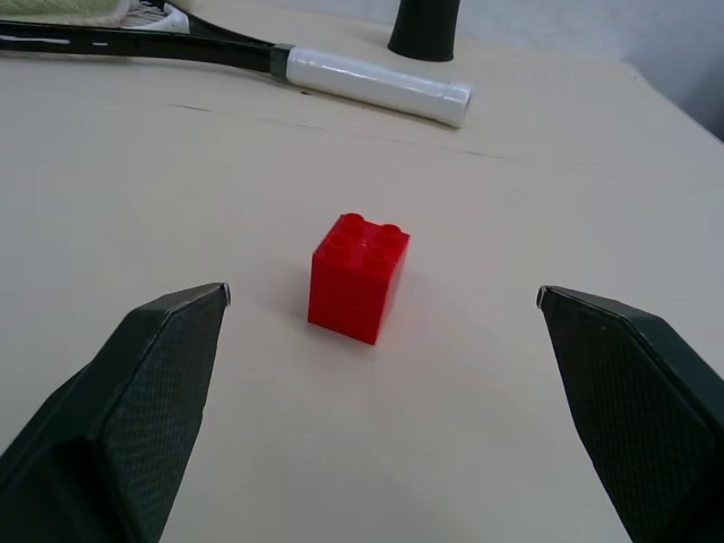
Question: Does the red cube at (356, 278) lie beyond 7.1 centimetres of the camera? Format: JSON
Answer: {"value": true}

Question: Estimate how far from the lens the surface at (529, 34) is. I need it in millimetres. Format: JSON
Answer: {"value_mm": 624}

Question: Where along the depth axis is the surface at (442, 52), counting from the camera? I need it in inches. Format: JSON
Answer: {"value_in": 20.1}

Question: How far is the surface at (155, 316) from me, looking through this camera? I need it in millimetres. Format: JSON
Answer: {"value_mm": 71}

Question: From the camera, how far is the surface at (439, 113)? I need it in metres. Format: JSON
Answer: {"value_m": 0.346}

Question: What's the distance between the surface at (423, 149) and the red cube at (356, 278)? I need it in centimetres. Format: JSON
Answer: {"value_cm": 17.9}

